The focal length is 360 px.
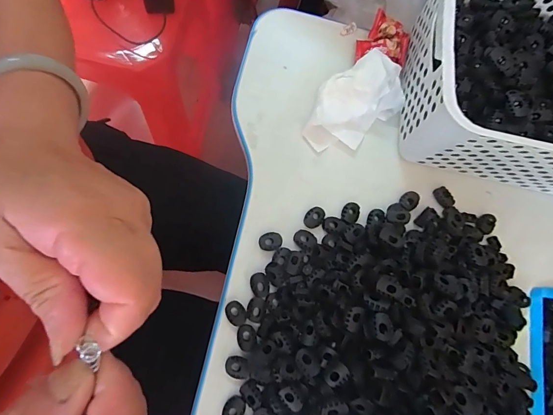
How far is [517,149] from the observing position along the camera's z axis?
0.32 meters

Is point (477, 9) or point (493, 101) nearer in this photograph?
point (493, 101)

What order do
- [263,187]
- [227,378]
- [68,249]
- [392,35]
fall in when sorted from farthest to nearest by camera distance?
1. [392,35]
2. [263,187]
3. [227,378]
4. [68,249]

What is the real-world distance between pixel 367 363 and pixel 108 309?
0.23 metres

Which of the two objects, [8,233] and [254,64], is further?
[254,64]

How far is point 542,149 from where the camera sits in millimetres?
312

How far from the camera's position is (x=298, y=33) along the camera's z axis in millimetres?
417

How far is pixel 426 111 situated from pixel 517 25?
161 mm

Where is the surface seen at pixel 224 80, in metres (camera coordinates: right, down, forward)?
(-0.163, -0.396, 1.082)

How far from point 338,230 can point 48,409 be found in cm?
27.7

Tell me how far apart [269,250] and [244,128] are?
0.13m

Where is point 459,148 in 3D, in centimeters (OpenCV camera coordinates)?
(16.3, -5.5, 34.0)

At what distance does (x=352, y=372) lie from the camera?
30.1cm

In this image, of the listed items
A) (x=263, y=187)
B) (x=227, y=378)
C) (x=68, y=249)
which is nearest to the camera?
(x=68, y=249)

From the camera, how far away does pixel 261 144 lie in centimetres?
38.2

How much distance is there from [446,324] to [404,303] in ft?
0.12

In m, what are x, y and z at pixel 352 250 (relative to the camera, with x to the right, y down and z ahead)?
(0.069, 0.039, 0.350)

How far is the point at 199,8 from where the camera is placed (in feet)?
2.16

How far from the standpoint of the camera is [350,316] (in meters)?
0.30

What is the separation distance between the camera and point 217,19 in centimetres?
94.8

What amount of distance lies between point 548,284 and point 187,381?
0.41m

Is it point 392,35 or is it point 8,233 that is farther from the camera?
point 392,35

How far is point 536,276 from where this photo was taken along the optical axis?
1.320 feet
